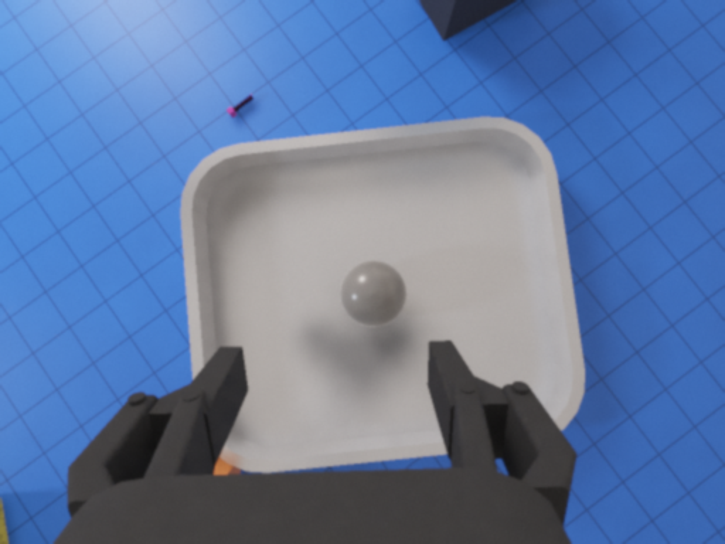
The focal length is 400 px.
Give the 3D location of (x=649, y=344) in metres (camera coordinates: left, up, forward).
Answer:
(-0.184, -0.047, 0.255)

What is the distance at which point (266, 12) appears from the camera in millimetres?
274

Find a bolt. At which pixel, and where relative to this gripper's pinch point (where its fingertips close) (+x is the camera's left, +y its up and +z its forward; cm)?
(240, 106), offset (7.3, 14.5, 12.0)

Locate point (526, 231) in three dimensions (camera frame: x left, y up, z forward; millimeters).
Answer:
(-106, 26, 258)

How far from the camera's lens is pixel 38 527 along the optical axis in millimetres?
253

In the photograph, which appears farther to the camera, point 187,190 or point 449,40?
point 449,40

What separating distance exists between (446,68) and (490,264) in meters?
0.14

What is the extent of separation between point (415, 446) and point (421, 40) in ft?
0.86

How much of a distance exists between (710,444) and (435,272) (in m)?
0.20

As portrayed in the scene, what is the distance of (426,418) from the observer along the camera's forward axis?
0.25 m

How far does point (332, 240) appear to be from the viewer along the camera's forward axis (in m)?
0.26

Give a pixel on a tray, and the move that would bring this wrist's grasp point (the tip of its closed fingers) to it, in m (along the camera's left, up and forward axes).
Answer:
(407, 214), offset (-0.039, 0.072, 0.114)

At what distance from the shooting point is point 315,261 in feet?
0.85

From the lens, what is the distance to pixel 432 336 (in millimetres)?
254

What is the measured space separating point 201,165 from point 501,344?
0.22 m

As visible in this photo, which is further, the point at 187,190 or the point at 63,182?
the point at 63,182

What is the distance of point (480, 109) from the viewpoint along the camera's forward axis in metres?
0.27

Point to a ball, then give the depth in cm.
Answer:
(373, 293), 21.7 cm

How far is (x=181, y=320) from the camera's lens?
10.26 inches
